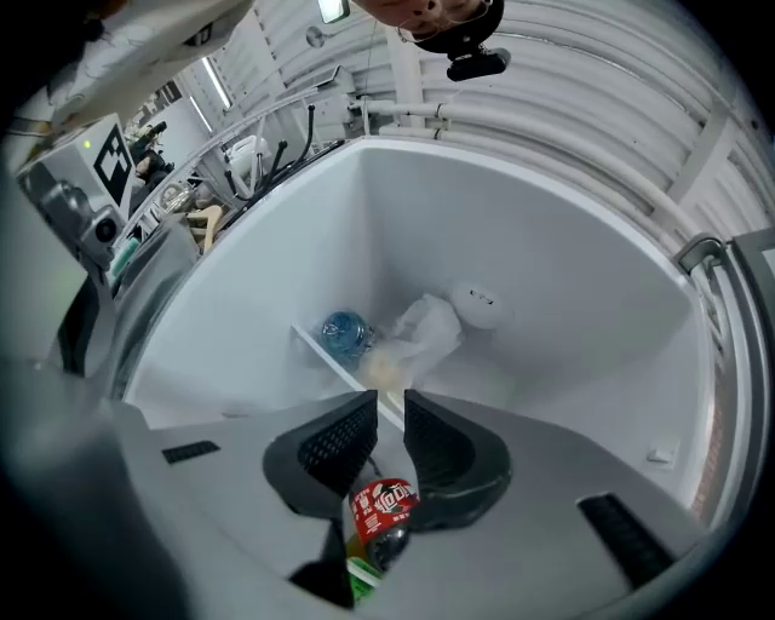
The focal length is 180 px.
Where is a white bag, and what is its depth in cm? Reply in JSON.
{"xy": [426, 332], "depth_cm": 30.3}
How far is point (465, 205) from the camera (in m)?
0.171
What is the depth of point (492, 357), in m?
0.397
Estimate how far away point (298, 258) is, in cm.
21.5
